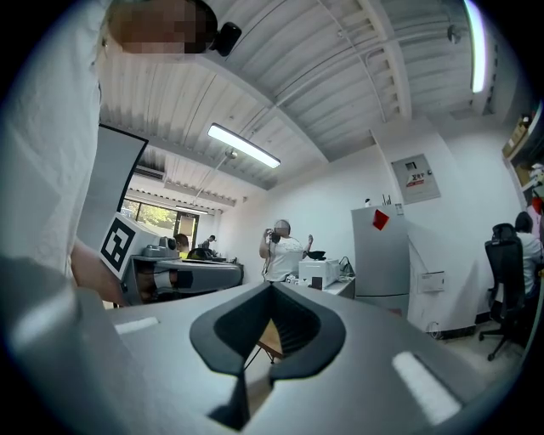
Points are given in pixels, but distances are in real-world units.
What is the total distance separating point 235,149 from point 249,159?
1.230 ft

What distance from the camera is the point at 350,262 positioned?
5.390 ft

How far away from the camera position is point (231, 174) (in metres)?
2.68

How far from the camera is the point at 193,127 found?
1.62 metres

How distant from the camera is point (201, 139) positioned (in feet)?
6.26

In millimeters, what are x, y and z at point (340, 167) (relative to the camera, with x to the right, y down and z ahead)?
(1174, -867, 2027)

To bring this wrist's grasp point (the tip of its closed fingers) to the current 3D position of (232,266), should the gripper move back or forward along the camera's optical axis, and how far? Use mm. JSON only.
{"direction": "forward", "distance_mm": 57}

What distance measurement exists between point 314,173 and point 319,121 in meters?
0.98

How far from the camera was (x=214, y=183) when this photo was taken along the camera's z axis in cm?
333.1

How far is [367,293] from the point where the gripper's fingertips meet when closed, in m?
1.35

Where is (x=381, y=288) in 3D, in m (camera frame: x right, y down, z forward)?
(0.958, 0.637, 0.855)

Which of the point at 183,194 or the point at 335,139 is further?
the point at 183,194

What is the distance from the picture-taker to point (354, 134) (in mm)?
1733

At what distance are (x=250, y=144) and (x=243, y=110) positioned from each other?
51.4cm

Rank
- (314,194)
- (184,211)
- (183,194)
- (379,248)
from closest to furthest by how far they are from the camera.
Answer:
(379,248), (314,194), (183,194), (184,211)

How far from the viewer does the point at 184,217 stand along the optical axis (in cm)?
469.1

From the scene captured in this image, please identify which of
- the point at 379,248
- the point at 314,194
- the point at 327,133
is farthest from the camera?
the point at 314,194

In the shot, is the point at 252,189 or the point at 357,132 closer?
the point at 357,132

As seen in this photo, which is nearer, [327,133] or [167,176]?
[327,133]

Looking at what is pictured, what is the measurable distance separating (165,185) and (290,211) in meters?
3.62

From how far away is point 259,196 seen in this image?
3561 millimetres

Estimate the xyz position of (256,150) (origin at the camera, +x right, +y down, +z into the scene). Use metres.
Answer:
(-0.250, -0.960, 1.727)

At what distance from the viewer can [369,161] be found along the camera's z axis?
5.474 ft

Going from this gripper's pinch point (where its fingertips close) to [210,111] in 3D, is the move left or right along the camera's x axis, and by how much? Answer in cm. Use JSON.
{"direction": "left", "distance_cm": 89.7}

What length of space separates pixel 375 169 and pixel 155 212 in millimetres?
6574

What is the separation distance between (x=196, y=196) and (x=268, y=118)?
303.9cm

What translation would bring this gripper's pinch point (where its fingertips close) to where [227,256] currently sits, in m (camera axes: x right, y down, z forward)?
(-1.600, 1.310, 4.114)
